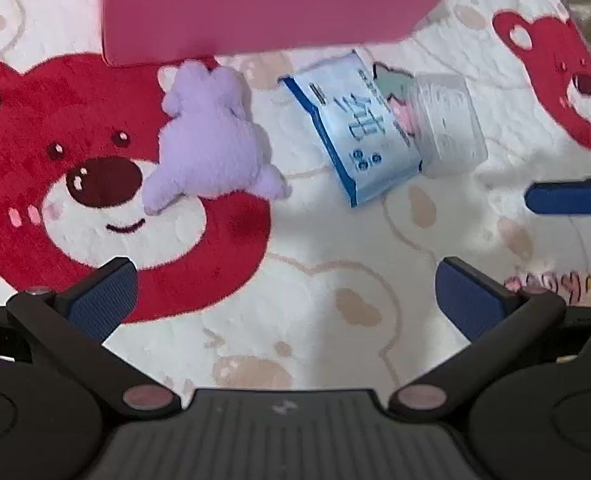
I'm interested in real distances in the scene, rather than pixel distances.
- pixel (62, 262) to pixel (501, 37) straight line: 504 millimeters.
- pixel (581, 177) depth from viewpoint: 462 millimeters.
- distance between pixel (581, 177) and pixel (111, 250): 489 millimeters.
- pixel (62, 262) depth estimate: 289 millimeters.
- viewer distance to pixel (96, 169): 307 millimeters.
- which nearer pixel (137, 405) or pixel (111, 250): Pixel (137, 405).
